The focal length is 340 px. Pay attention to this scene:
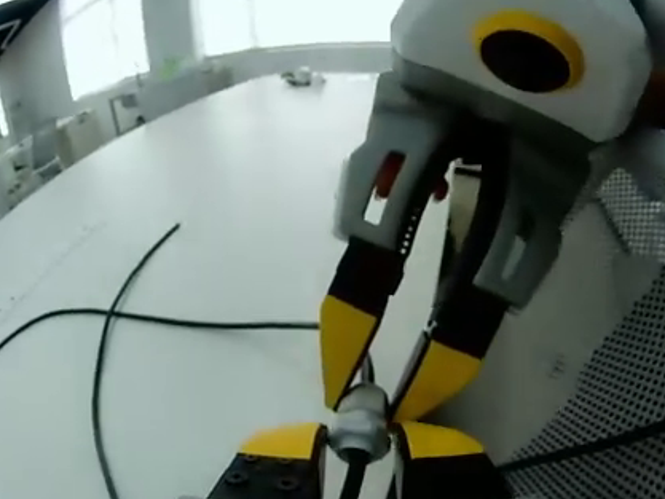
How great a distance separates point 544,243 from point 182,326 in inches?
12.57

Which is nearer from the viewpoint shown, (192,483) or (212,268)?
(192,483)

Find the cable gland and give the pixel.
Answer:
[358,431]

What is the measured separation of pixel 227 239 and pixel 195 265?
0.192 feet

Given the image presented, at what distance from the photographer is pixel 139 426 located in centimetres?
22.1

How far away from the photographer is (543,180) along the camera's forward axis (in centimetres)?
9.8

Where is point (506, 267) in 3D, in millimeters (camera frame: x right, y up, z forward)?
(58, -5, 102)

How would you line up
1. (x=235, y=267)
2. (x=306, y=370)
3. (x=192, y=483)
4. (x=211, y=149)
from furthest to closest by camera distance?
(x=211, y=149) → (x=235, y=267) → (x=306, y=370) → (x=192, y=483)

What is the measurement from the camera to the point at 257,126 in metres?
0.86

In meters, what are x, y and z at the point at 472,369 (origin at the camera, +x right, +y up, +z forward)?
(0.048, -0.041, 0.103)

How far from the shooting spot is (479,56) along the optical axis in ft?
0.23

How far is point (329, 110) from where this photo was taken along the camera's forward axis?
0.95 meters

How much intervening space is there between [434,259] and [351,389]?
28.0 cm

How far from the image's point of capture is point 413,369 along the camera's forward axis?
0.11 metres

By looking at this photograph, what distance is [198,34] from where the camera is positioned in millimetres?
2124

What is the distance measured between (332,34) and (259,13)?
0.59m

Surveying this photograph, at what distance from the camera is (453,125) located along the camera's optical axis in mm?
107

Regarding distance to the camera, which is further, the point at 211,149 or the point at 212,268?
the point at 211,149
